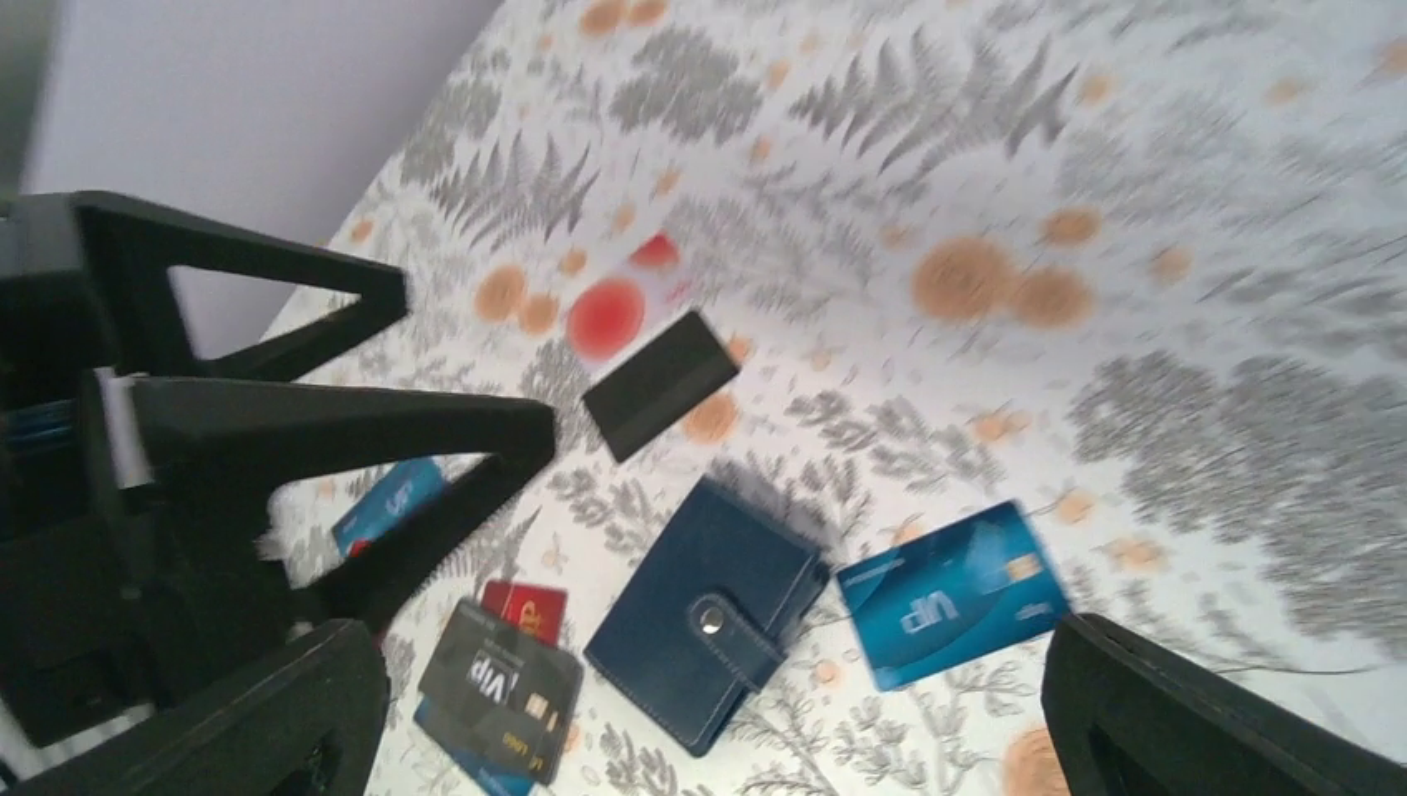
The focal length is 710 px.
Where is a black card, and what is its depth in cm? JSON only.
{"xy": [500, 684], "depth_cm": 36.5}
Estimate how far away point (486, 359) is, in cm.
45.6
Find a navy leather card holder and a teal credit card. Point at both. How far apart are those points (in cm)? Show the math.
Navy leather card holder: pixel (730, 579), depth ~ 32.0 cm
Teal credit card: pixel (954, 596), depth ~ 29.9 cm
Difference across the image ~ 9.3 cm
Depth difference = 32.0 - 29.9 = 2.1 cm
Straight-line distance = sqrt(difference across the image**2 + depth difference**2) = sqrt(9.3**2 + 2.1**2) = 9.5 cm
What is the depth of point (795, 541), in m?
0.32
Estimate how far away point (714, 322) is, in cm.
39.8
